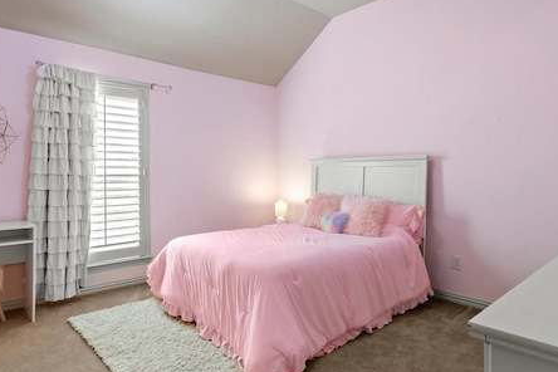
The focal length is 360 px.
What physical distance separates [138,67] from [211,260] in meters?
2.46

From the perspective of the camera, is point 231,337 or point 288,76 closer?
point 231,337

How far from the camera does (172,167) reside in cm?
414

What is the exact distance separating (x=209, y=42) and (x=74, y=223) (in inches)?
93.5

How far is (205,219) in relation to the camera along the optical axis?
4481mm

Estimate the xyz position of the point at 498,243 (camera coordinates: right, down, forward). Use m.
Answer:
(1.86, 0.48, 3.17)

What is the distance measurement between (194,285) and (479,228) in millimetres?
2504

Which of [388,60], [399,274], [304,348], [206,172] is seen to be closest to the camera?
[304,348]

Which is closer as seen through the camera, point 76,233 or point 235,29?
point 76,233

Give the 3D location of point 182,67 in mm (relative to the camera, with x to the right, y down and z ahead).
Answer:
(-1158, -1422, 4171)

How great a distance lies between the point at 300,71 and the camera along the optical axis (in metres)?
4.77

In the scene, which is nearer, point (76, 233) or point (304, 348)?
point (304, 348)

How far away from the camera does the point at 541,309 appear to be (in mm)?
910

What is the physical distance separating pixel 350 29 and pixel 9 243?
13.0 ft

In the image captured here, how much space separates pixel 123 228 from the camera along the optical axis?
379cm

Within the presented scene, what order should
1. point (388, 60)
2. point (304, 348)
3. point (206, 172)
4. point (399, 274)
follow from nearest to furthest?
point (304, 348)
point (399, 274)
point (388, 60)
point (206, 172)

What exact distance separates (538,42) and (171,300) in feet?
11.8

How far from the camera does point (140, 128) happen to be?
3871mm

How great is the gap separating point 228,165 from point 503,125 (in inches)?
119

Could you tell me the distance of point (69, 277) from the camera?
10.7 feet

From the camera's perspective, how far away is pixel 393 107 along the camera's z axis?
3.78 meters

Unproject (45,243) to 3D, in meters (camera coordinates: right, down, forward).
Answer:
(-2.12, 0.52, 3.17)

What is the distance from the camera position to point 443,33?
340 cm
